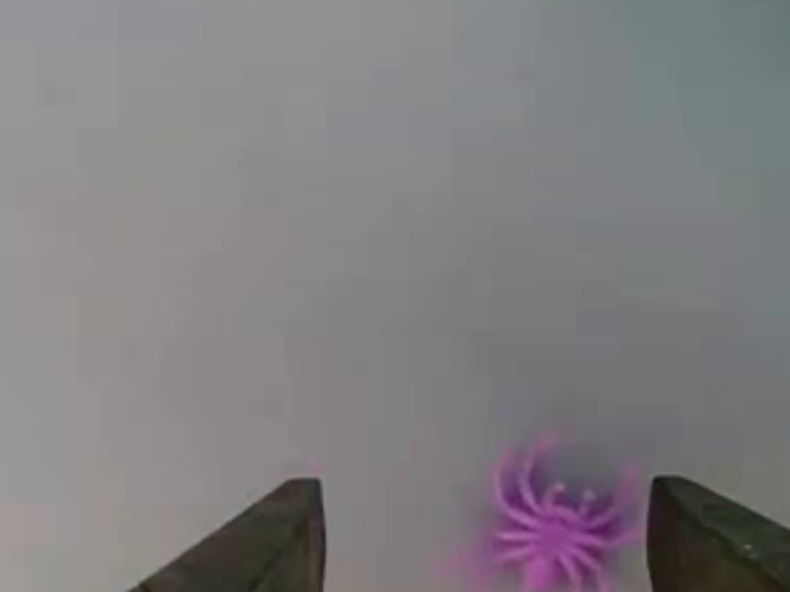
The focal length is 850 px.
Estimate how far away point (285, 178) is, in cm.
13.0
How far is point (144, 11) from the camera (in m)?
0.129
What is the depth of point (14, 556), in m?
0.148
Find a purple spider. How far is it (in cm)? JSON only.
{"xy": [556, 535], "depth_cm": 13.3}
